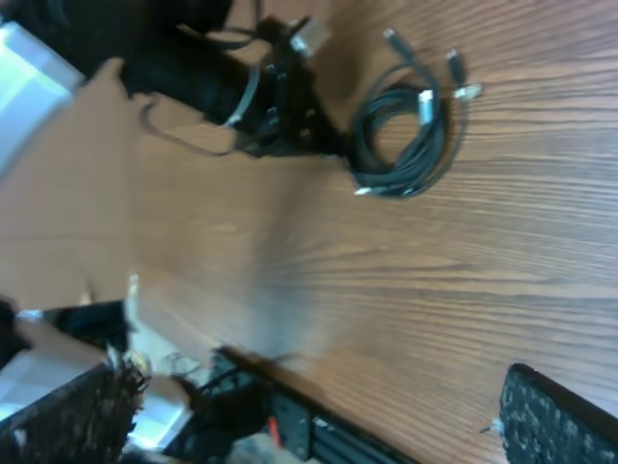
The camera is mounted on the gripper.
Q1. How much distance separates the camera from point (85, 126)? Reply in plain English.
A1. About 90.0 cm.

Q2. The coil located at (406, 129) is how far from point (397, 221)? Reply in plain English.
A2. It comes to 9.0 cm.

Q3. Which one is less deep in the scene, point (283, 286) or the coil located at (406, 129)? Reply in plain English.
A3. I'd say the coil located at (406, 129).

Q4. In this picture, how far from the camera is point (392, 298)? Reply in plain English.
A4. Somewhere near 42.4 cm.

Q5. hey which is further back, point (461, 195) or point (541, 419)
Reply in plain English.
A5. That's point (461, 195).

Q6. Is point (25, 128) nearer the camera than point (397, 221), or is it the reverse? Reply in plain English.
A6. I'd say point (25, 128).

